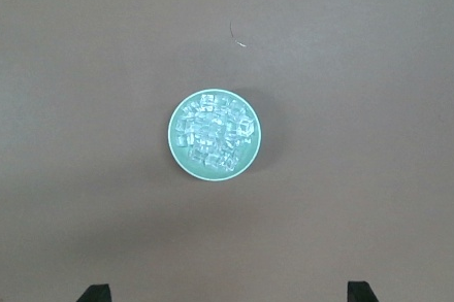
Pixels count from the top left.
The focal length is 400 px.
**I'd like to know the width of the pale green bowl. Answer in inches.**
5.2 inches

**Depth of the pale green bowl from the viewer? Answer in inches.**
23.1 inches

